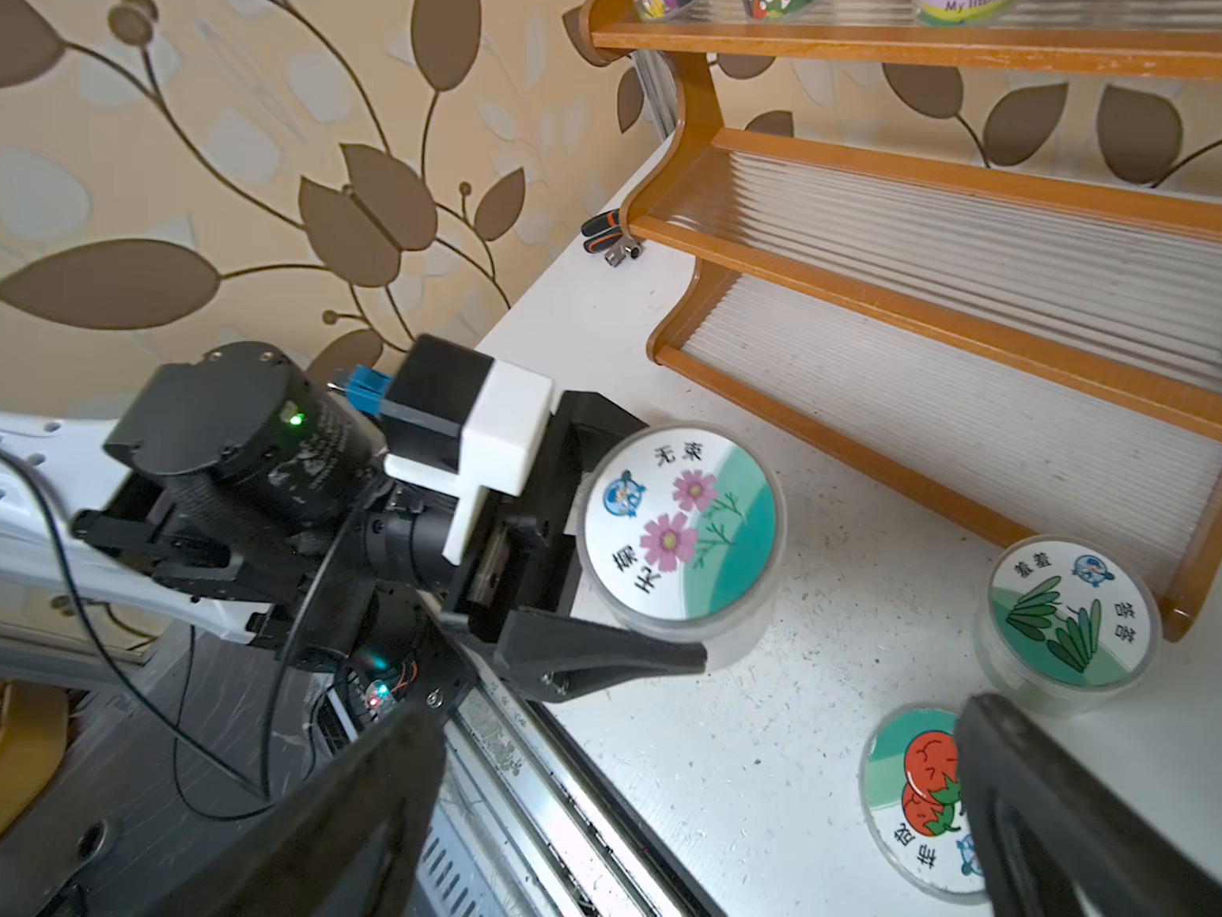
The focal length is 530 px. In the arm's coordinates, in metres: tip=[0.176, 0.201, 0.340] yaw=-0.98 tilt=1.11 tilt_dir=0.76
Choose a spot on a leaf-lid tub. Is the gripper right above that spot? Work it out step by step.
Leaf-lid tub: pixel (1072, 616)
Going straight down, the gripper lands at: (850, 810)
Offset right in the picture ≈ 0.140 m
Offset up in the picture ≈ 0.082 m
Picture right, in the arm's axes = (cos(yaw), sin(yaw)) = (cos(-0.98), sin(-0.98)) = (0.557, -0.830)
Picture up, in the arm's axes = (-sin(yaw), cos(yaw)) = (0.830, 0.557)
Move = offset right × picture right + offset up × picture up = 0.140 × (0.557, -0.830) + 0.082 × (0.830, 0.557) = (0.146, -0.071) m
Target = tip + move = (0.176, 0.201) + (0.146, -0.071) = (0.322, 0.130) m
Length of the move = √(0.146² + (-0.071)²) = 0.162 m
Lined up (within 0.02 m)? 0.162 ≥ 0.02, so no
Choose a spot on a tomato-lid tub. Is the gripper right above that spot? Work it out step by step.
Tomato-lid tub: pixel (924, 790)
Going straight down, the gripper lands at: (850, 810)
Offset right in the picture ≈ 0.046 m
Offset up in the picture ≈ 0.005 m
Picture right, in the arm's axes = (cos(yaw), sin(yaw)) = (cos(-0.98), sin(-0.98)) = (0.557, -0.830)
Picture up, in the arm's axes = (-sin(yaw), cos(yaw)) = (0.830, 0.557)
Move = offset right × picture right + offset up × picture up = 0.046 × (0.557, -0.830) + 0.005 × (0.830, 0.557) = (0.030, -0.035) m
Target = tip + move = (0.176, 0.201) + (0.030, -0.035) = (0.206, 0.166) m
Length of the move = √(0.030² + (-0.035)²) = 0.046 m
Lined up (within 0.02 m)? 0.046 ≥ 0.02, so no
